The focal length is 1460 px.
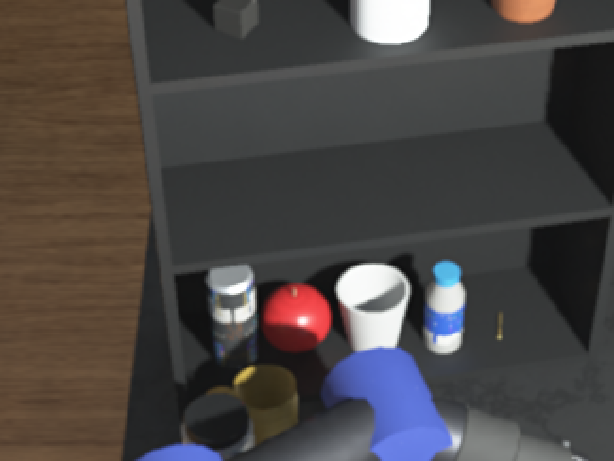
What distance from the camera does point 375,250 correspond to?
5.835 ft

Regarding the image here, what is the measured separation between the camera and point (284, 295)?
171.0 centimetres

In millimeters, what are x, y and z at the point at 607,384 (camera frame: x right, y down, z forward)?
(354, 181, 1712)

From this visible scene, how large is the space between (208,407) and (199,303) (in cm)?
29.3

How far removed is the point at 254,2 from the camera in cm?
140.7

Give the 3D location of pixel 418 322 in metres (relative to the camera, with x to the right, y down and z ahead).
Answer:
(0.136, 0.112, 1.776)

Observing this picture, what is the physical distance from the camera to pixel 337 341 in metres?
1.756

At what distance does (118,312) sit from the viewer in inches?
116.28

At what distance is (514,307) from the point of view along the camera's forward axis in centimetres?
179.1

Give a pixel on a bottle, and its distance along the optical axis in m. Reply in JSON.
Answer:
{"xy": [444, 308], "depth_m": 1.686}

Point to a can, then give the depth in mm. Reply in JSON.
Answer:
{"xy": [233, 316], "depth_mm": 1662}

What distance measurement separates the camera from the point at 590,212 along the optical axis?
1572mm

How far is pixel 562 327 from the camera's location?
69.45 inches
